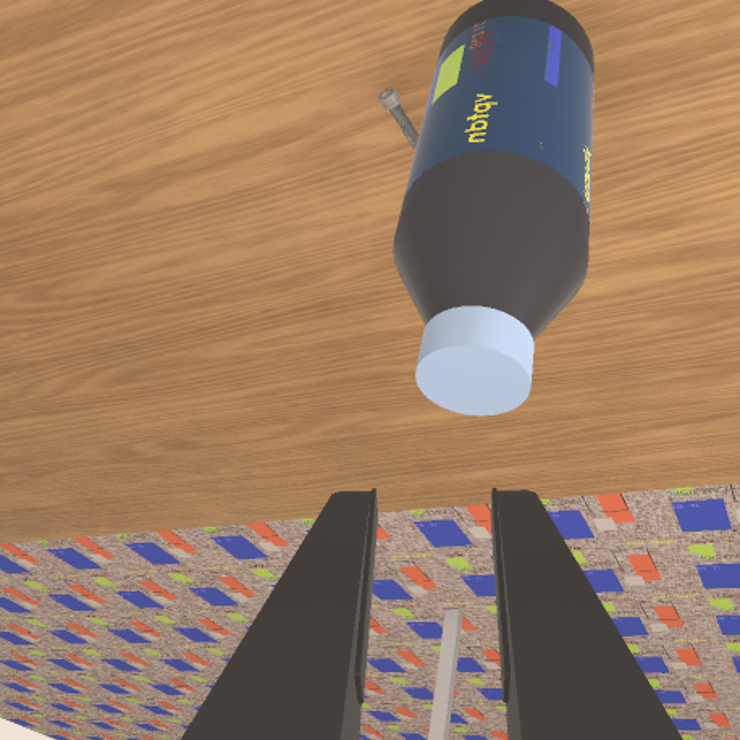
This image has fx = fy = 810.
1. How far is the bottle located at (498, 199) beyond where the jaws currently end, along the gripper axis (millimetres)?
103
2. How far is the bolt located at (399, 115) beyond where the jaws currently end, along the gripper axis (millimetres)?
215
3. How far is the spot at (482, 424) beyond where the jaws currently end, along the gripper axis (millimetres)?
271
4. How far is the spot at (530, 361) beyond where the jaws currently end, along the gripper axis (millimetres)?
73
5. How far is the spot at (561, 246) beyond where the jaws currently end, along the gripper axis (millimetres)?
100
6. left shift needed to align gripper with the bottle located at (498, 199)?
nope
